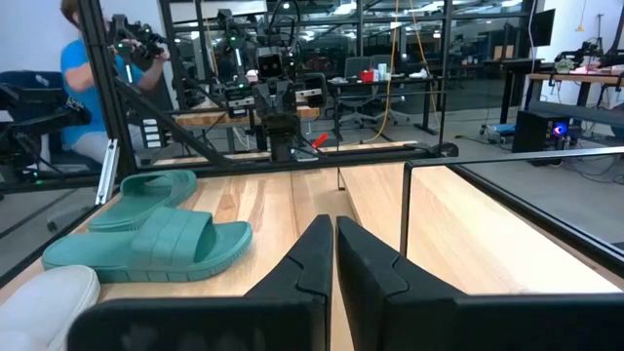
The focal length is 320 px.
To fit around the strap located at (168, 237), the fingers should spread 7.3 cm.
Between the strap located at (168, 237) and the teal rubber located at (182, 249), the distance is 2.6 cm.
